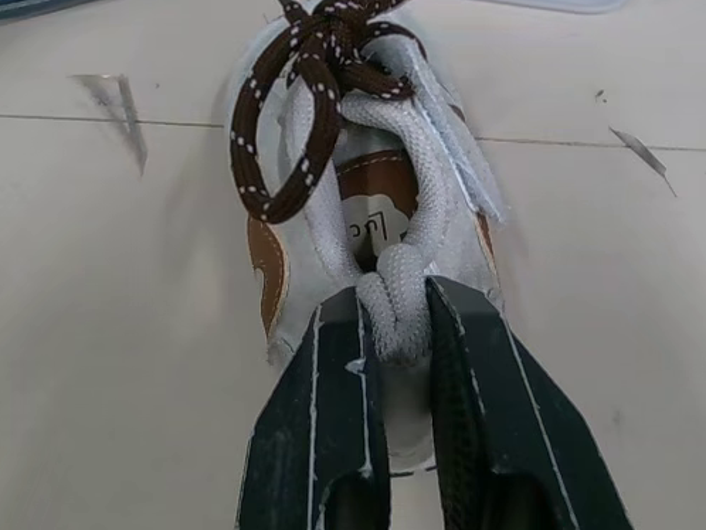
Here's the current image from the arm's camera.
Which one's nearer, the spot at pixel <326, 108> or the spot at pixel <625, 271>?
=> The spot at pixel <326, 108>.
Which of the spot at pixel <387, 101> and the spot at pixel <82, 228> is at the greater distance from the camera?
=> The spot at pixel <82, 228>.
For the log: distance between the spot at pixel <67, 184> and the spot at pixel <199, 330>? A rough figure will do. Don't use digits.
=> Eight centimetres.
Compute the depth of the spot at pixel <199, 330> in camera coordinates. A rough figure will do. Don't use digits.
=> Fifteen centimetres.
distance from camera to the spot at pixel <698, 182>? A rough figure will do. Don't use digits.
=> Nineteen centimetres.
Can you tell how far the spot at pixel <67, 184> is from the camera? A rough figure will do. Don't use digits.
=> Eighteen centimetres.
